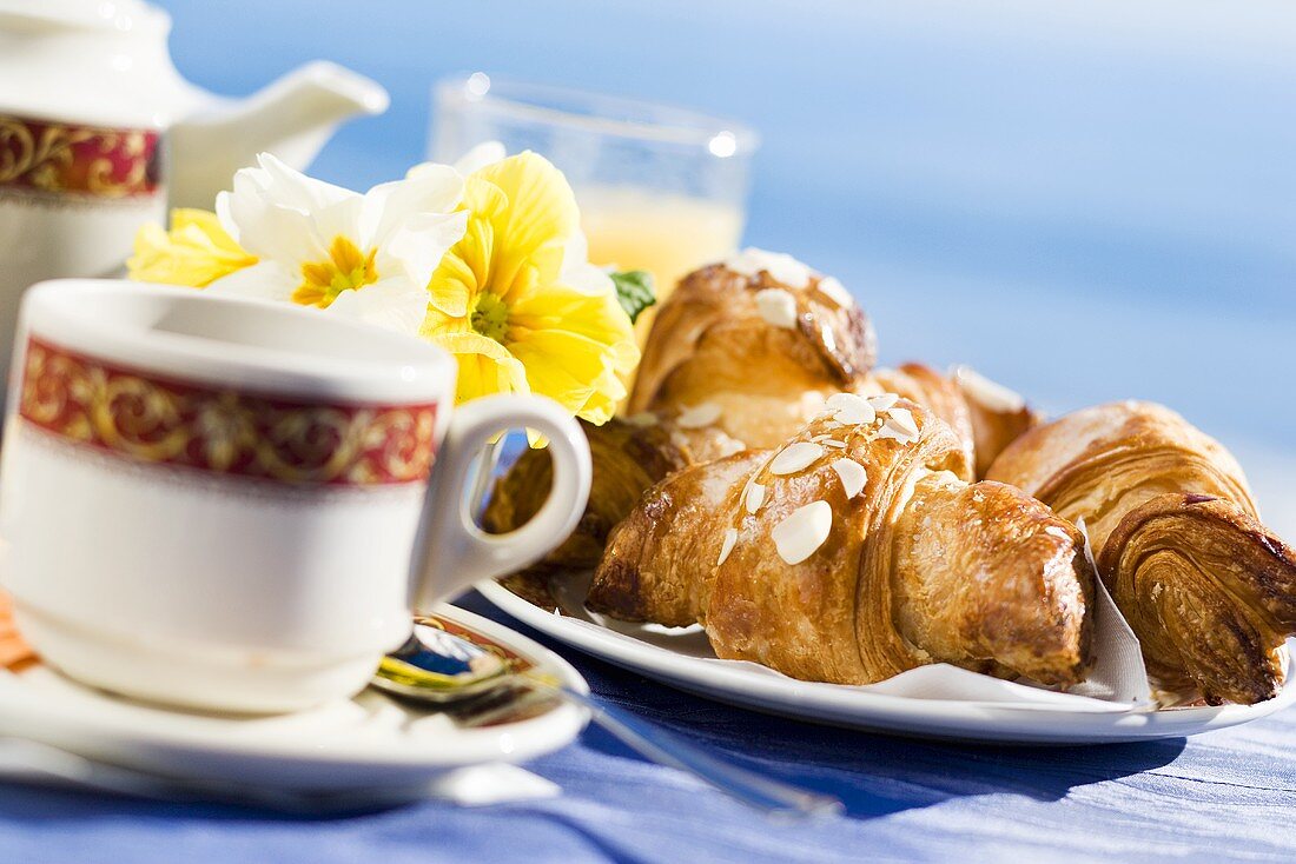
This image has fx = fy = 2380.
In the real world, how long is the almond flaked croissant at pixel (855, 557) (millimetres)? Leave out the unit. 103
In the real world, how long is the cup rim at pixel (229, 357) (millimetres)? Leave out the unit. 74
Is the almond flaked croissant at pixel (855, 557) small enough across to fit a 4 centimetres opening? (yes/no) no
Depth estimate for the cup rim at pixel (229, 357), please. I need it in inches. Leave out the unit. 15.7
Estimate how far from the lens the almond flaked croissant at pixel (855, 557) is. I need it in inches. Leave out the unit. 20.1
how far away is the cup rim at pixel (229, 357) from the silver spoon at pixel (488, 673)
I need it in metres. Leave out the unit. 0.088
